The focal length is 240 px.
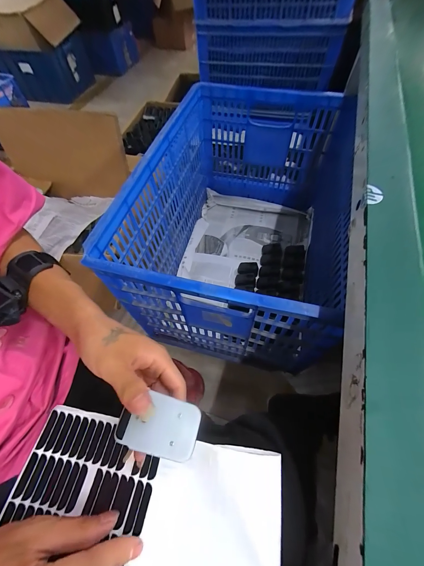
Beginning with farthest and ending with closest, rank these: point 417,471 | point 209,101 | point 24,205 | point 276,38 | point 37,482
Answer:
1. point 276,38
2. point 209,101
3. point 24,205
4. point 37,482
5. point 417,471

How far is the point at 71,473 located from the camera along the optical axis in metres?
0.245

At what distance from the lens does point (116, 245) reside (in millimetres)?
476

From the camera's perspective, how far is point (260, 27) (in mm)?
903

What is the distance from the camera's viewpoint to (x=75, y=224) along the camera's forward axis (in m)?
0.863

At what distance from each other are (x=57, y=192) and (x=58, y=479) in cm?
119.7

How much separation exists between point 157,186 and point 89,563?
23.39 inches

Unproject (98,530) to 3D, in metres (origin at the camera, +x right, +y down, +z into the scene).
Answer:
(-0.094, 0.204, 0.202)

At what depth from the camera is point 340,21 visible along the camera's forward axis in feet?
2.591

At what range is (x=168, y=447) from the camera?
0.201 metres

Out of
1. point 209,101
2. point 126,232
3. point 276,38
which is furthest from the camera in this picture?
point 276,38

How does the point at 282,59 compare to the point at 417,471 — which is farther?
the point at 282,59

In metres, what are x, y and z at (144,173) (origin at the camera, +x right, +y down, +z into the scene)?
(-0.146, -0.236, 0.524)

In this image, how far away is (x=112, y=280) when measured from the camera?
454mm

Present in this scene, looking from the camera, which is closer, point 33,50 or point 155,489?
point 155,489

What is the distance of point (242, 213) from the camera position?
0.970 meters

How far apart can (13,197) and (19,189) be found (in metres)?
0.011

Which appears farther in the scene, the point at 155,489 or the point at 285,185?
the point at 285,185

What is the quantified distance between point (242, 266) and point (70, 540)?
0.719 metres

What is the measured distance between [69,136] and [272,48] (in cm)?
85.4

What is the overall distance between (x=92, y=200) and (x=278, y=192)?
2.613ft

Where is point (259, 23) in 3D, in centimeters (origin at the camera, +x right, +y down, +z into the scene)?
(17.4, -94.4, 88.9)

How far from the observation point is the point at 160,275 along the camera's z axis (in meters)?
0.374
